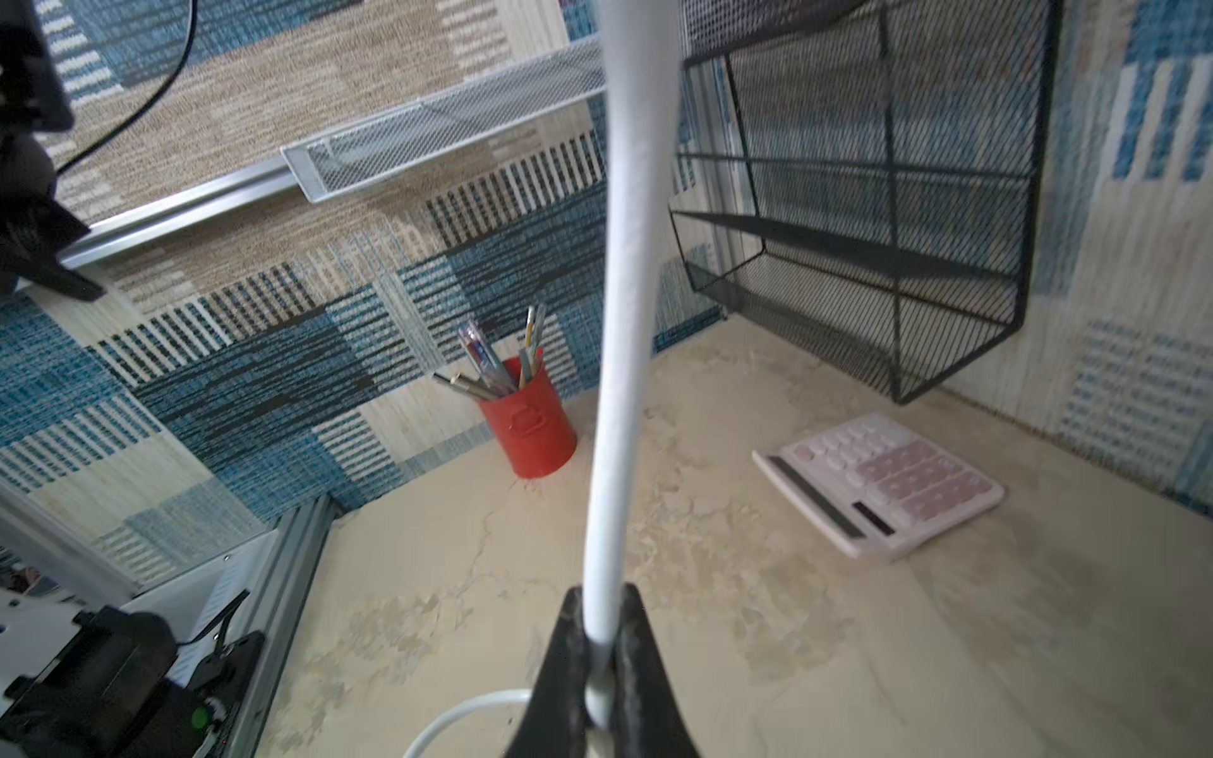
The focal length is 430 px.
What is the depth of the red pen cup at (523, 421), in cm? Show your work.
Actual span ≈ 8.4 cm
Opposite edges: (495, 436), (560, 403)
Span in the image = √((560 − 495)² + (436 − 403)²) = 73 px
Depth = focal length × actual span / span in the image = 430 × 8.4 / 73 = 49.5 cm
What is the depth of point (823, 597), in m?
0.31
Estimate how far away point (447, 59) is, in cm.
50.9
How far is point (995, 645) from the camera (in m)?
0.26
